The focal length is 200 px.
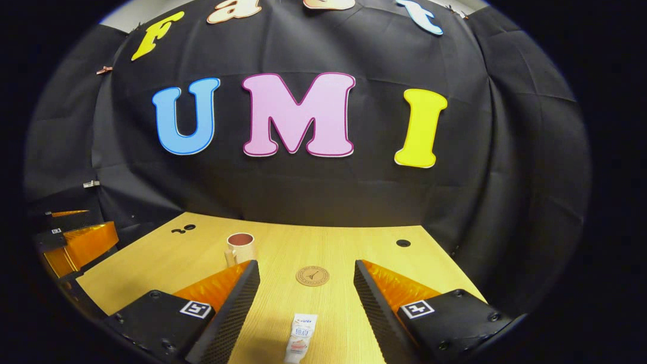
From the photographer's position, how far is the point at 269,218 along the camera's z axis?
0.759 m

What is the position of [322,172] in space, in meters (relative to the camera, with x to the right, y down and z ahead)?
(-0.004, -0.038, 0.650)

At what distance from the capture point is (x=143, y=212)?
629 mm

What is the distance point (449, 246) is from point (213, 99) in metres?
1.194

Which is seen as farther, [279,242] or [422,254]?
[279,242]

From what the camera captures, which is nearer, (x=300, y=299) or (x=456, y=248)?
(x=300, y=299)

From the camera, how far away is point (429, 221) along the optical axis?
2.411 ft

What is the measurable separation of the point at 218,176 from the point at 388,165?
2.036ft

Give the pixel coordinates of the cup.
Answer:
(240, 247)

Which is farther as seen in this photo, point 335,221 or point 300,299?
point 335,221

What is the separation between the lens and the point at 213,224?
2.311 feet

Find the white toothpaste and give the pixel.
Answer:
(300, 346)

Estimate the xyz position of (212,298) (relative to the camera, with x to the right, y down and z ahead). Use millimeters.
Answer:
(-64, 80, 80)

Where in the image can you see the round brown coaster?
(313, 276)

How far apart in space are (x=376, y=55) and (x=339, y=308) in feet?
2.690

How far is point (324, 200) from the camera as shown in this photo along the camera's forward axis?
0.703 metres

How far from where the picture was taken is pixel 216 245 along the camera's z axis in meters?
0.571

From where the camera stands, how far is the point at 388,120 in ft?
1.893

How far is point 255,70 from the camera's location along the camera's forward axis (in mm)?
502

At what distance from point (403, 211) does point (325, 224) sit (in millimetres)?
322
